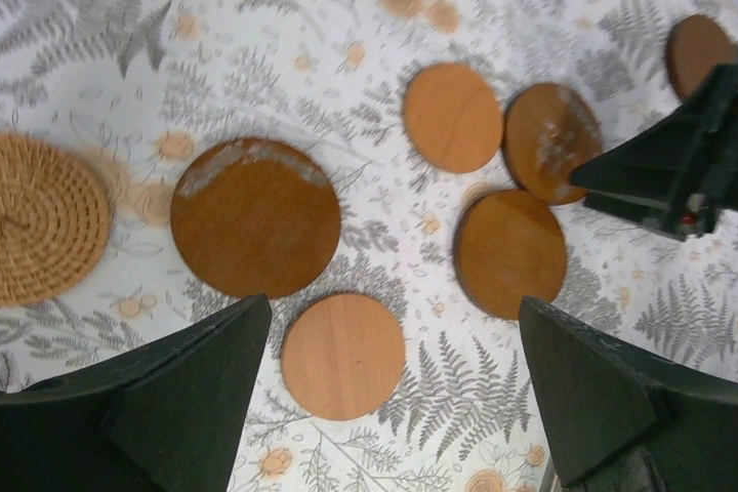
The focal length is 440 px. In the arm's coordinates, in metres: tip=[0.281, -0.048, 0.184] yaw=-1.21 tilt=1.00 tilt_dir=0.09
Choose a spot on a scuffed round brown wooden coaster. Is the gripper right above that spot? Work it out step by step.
Scuffed round brown wooden coaster: at (452, 115)
Spot straight below the gripper: (299, 295)
Gap right in the picture ≈ 0.118 m
Gap up in the picture ≈ 0.143 m
Picture right, in the arm's axes = (cos(yaw), sin(yaw)) = (cos(-1.21), sin(-1.21)) = (0.353, -0.936)
Picture up, in the arm's axes = (-sin(yaw), cos(yaw)) = (0.936, 0.353)
Move = gap right × picture right + gap up × picture up = 0.118 × (0.353, -0.936) + 0.143 × (0.936, 0.353) = (0.176, -0.060) m
Target = tip + move = (0.281, -0.048) + (0.176, -0.060) = (0.457, -0.108) m
Distance to move = √(0.176² + (-0.060)²) = 0.186 m
Lined up (within 0.02 m)? 0.186 ≥ 0.02, so no
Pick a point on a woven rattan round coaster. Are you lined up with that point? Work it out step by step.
Woven rattan round coaster: at (36, 204)
Spot straight below the gripper: (299, 295)
Gap right in the picture ≈ -0.152 m
Gap up in the picture ≈ 0.053 m
Picture right, in the arm's axes = (cos(yaw), sin(yaw)) = (cos(-1.21), sin(-1.21)) = (0.353, -0.936)
Picture up, in the arm's axes = (-sin(yaw), cos(yaw)) = (0.936, 0.353)
Move = gap right × picture right + gap up × picture up = -0.152 × (0.353, -0.936) + 0.053 × (0.936, 0.353) = (-0.004, 0.161) m
Target = tip + move = (0.281, -0.048) + (-0.004, 0.161) = (0.277, 0.113) m
Distance to move = √((-0.004)² + 0.161²) = 0.161 m
Lined up (within 0.02 m)? 0.161 ≥ 0.02, so no
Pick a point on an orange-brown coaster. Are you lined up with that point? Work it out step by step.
Orange-brown coaster: at (256, 205)
Spot straight below the gripper: (299, 295)
Gap right in the picture ≈ -0.031 m
Gap up in the picture ≈ 0.059 m
Picture right, in the arm's axes = (cos(yaw), sin(yaw)) = (cos(-1.21), sin(-1.21)) = (0.353, -0.936)
Picture up, in the arm's axes = (-sin(yaw), cos(yaw)) = (0.936, 0.353)
Move = gap right × picture right + gap up × picture up = -0.031 × (0.353, -0.936) + 0.059 × (0.936, 0.353) = (0.044, 0.050) m
Target = tip + move = (0.281, -0.048) + (0.044, 0.050) = (0.325, 0.002) m
Distance to move = √(0.044² + 0.050²) = 0.067 m
Lined up (within 0.02 m)? 0.067 ≥ 0.02, so no
